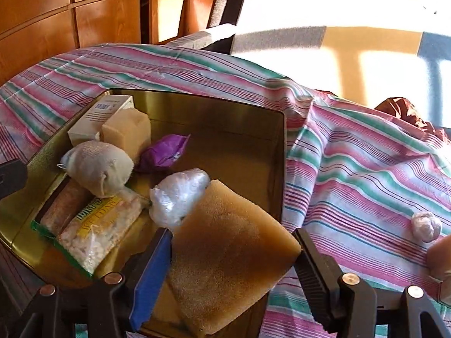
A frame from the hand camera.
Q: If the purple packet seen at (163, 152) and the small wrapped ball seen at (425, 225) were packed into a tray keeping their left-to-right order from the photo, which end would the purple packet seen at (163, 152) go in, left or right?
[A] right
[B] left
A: [B]
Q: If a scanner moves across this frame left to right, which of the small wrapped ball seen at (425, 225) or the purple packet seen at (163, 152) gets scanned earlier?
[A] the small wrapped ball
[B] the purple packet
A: [B]
